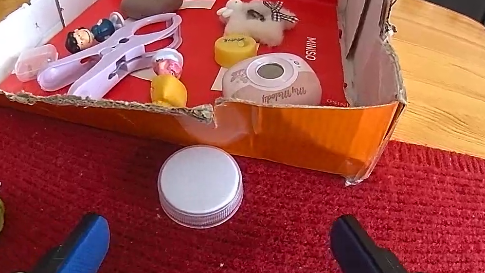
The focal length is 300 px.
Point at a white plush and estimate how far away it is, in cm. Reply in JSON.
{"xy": [257, 16], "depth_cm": 22.8}
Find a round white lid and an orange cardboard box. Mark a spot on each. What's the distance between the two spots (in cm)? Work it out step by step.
Round white lid: pixel (200, 187), depth: about 13.1 cm
Orange cardboard box: pixel (284, 128), depth: about 11.1 cm
Difference in the image plane: about 4.1 cm
Depth difference = 13.1 - 11.1 = 2.0 cm
Straight-line distance = sqrt(difference in the image plane^2 + depth difference^2) = sqrt(4.1^2 + 2.0^2) = 4.6 cm
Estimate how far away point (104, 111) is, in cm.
12.5
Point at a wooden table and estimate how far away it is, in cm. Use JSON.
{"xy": [459, 77], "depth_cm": 21.3}
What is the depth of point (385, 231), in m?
0.123
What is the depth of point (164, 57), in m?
0.184
